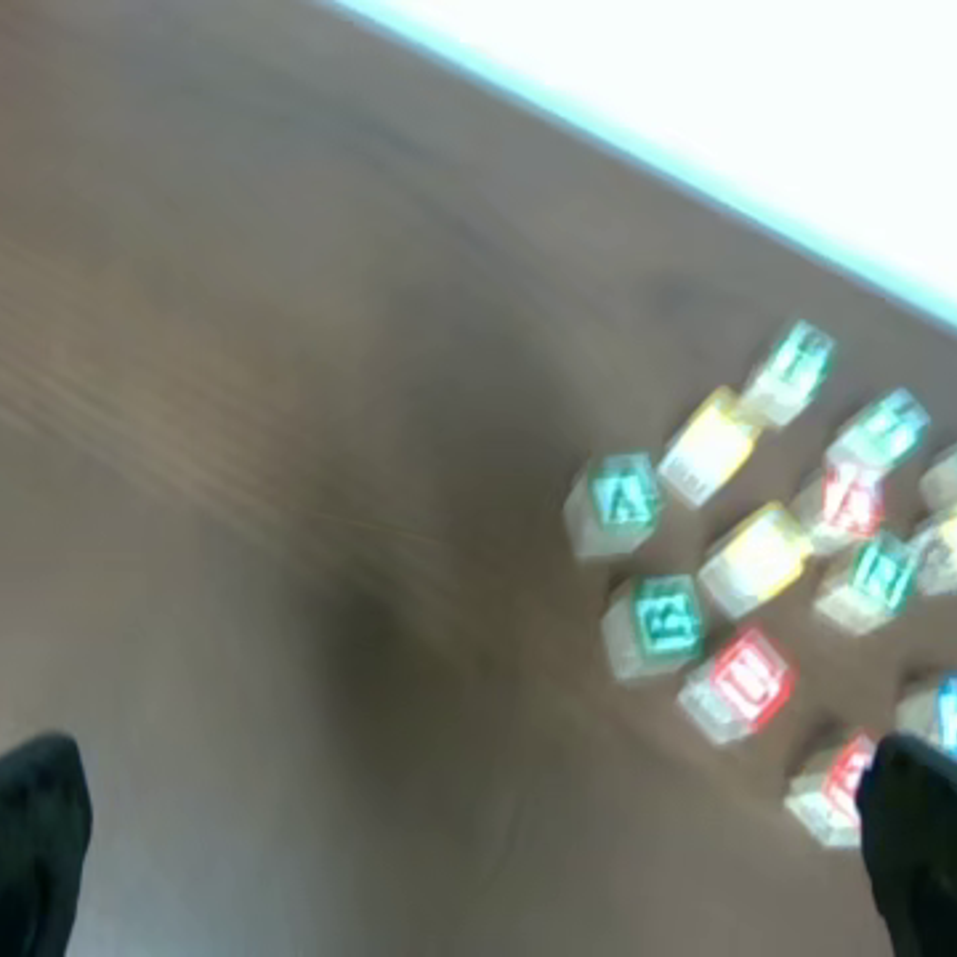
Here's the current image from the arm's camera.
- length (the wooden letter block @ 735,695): 1.9 in
